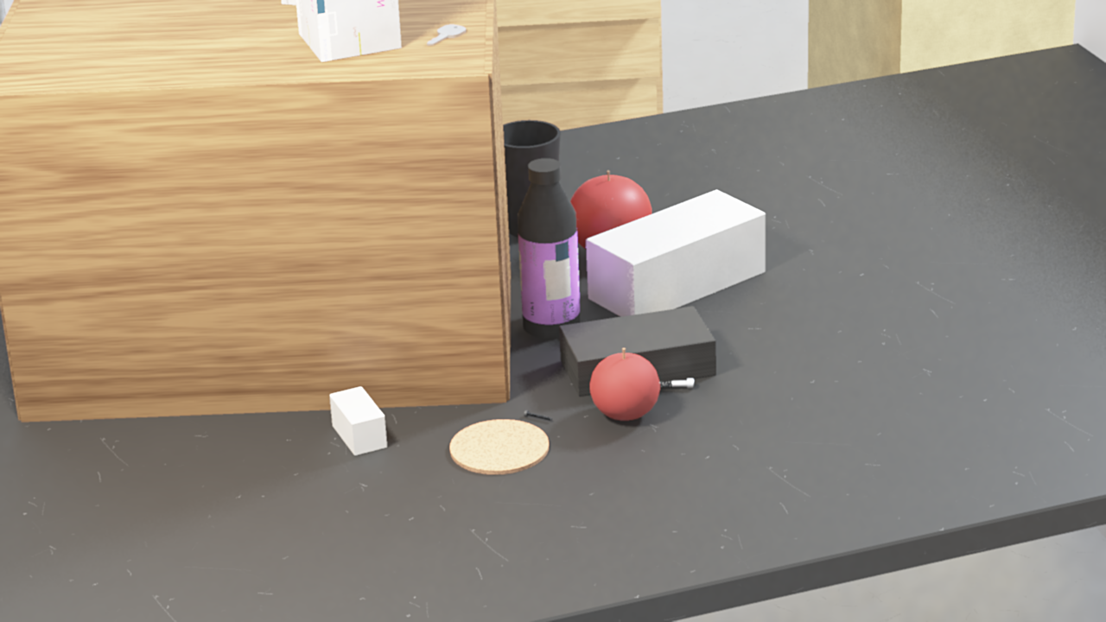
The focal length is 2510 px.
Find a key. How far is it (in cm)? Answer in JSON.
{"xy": [448, 34], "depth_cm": 218.8}
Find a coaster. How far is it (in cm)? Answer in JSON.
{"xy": [499, 447], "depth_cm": 218.0}
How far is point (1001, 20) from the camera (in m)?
3.740
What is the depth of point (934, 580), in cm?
304.9
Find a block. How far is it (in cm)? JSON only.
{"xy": [358, 421], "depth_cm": 217.1}
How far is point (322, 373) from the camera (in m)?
2.240
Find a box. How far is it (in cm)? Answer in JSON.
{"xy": [676, 255], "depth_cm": 237.7}
